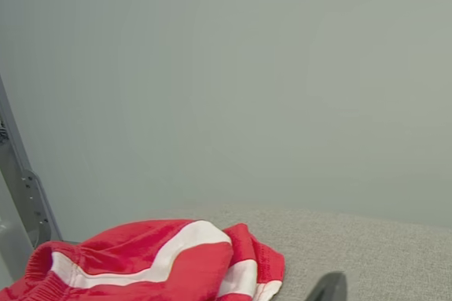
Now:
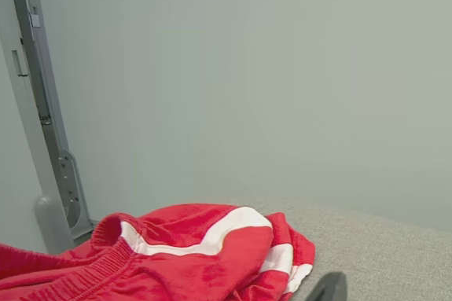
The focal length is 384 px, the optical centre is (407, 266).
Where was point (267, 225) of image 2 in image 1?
[225, 240]
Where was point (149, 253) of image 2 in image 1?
[88, 286]
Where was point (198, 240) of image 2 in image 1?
[149, 264]
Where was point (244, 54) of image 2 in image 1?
[204, 51]
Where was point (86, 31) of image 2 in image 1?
[34, 40]
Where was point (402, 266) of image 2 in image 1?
[385, 272]
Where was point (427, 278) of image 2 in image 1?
[413, 284]
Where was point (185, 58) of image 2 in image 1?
[142, 60]
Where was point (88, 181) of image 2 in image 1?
[56, 201]
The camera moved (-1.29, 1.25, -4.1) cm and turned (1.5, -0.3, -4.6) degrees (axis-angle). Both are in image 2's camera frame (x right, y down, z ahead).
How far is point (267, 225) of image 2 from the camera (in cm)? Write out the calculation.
Same point in image 1: (225, 240)
Lens distortion: small
Without the rotation = (225, 240) rotated by (-1.5, 0.3, 4.6) degrees = (230, 236)
Parallax in x = 230 − 267 = -37 px
Pixels from centre = 230 − 407 = -177 px
Depth = (focal length × move right − pixels from centre × move ahead) / parallax = (384 × (-1.29) − (-177) × (-4.1)) / (-37) = (-495.36 − 725.7) / (-37) = -1221.06 / (-37) = 33.0 cm
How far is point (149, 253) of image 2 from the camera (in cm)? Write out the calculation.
Same point in image 1: (88, 286)
Lens distortion: too large to triangulate
Depth ≈ 28.7 cm
